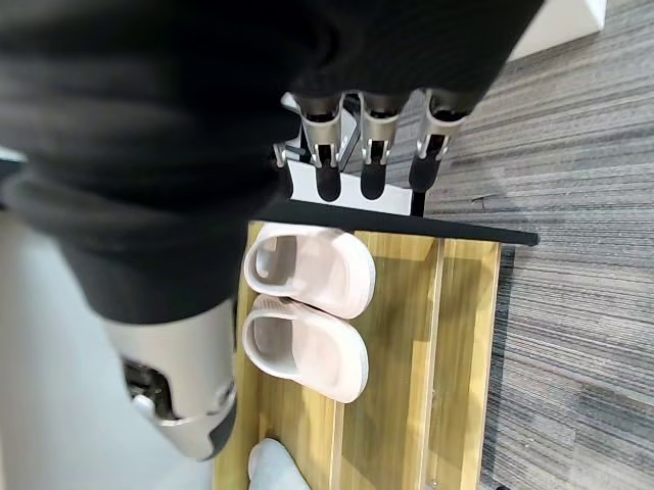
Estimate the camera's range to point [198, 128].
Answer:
4.4 centimetres
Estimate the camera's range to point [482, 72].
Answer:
7.1 centimetres
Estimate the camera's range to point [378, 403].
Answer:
54.0 centimetres
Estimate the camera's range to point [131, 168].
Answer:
4.3 centimetres
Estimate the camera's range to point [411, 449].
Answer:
49.7 centimetres
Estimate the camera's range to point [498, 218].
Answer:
65.9 centimetres
